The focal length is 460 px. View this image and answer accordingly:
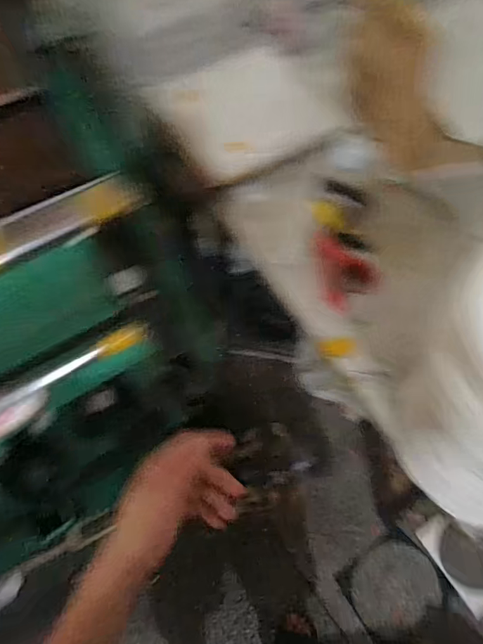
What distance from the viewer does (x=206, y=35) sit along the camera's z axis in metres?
2.00

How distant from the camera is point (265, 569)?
1333 millimetres

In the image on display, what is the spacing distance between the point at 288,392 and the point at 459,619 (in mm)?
834

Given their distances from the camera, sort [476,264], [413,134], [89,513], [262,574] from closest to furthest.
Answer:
[476,264]
[413,134]
[89,513]
[262,574]

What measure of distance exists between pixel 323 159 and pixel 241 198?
0.20 metres

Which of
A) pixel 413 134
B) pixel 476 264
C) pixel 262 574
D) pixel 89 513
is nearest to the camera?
pixel 476 264

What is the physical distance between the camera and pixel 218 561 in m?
1.34

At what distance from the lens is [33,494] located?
1.14 meters

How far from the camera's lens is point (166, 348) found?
1.32 meters

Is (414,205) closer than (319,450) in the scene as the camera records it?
Yes

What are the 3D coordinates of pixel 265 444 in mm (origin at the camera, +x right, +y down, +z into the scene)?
(78, 389, 1431)

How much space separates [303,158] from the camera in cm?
103.3

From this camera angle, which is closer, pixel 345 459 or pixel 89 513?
pixel 89 513

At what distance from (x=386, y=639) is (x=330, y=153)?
1.31 meters

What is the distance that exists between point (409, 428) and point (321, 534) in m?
0.80

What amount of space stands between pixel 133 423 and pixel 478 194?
3.290 feet

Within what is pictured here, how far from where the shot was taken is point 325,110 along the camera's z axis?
3.496 ft

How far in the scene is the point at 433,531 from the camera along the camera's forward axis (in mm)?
1339

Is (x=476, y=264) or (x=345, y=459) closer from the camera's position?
(x=476, y=264)

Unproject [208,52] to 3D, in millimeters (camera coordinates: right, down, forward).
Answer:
(-129, -1111, 2037)

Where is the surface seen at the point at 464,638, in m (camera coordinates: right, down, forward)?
(0.643, 0.914, 1.224)

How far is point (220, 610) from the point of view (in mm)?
1290

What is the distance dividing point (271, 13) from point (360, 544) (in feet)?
6.77
